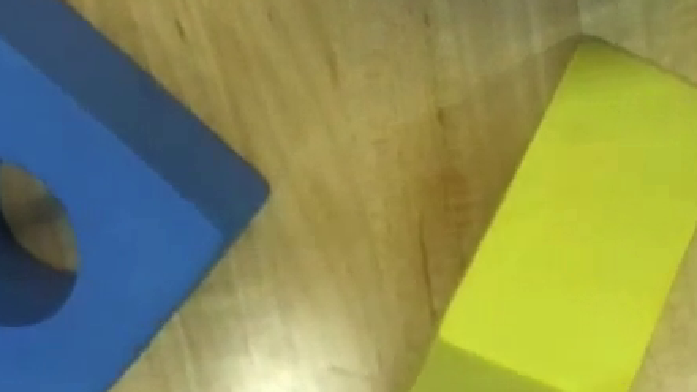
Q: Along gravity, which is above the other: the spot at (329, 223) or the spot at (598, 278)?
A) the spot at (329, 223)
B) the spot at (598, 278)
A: B) the spot at (598, 278)
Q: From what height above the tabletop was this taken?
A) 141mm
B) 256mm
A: B) 256mm
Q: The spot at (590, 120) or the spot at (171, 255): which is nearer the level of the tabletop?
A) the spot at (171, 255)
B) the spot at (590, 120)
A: B) the spot at (590, 120)
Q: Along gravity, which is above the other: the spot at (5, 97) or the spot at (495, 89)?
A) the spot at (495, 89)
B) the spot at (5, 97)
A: B) the spot at (5, 97)
